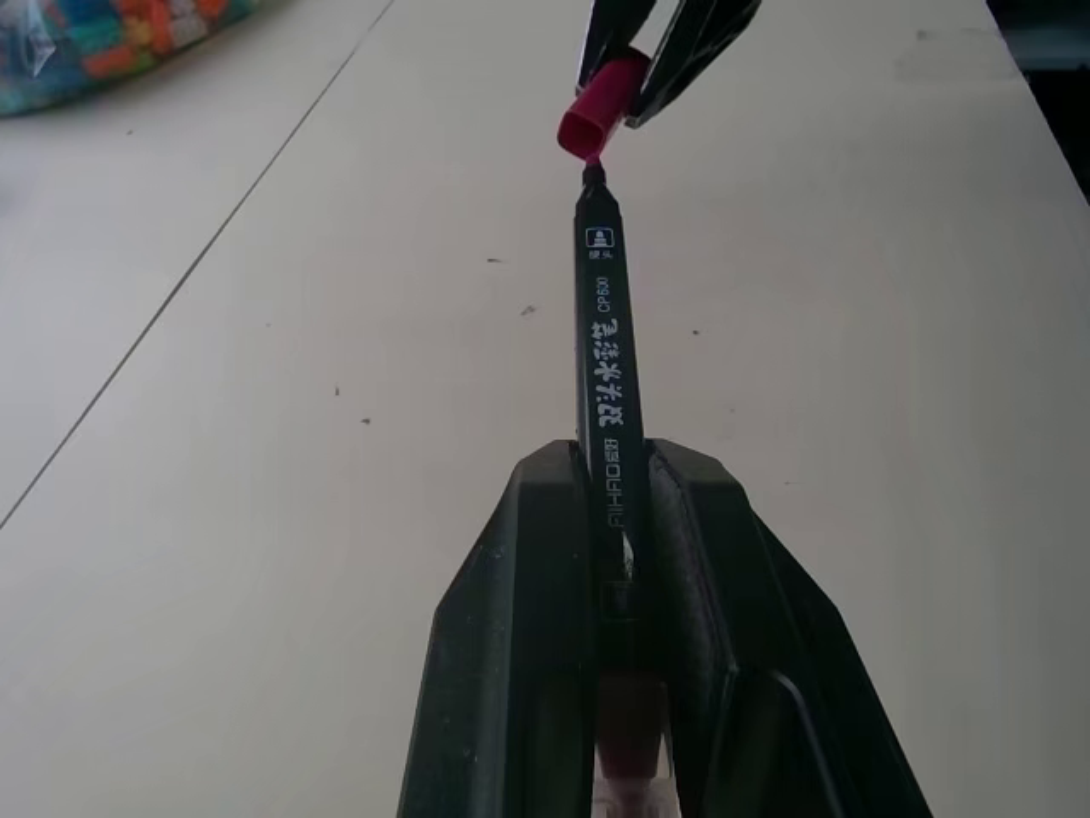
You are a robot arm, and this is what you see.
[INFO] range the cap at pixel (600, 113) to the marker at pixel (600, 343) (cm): 5.7
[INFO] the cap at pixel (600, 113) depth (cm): 12.9
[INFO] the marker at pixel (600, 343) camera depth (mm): 99
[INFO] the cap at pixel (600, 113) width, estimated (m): 0.010
